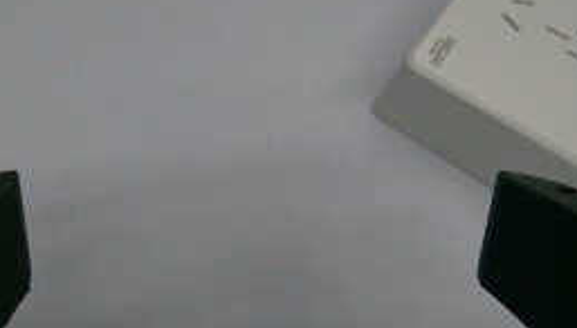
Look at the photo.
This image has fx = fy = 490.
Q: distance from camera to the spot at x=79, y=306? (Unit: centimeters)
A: It's roughly 11.4 cm from the lens.
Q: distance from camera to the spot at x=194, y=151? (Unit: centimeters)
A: It's roughly 14.6 cm from the lens.
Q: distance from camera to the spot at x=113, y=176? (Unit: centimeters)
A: It's roughly 13.5 cm from the lens.
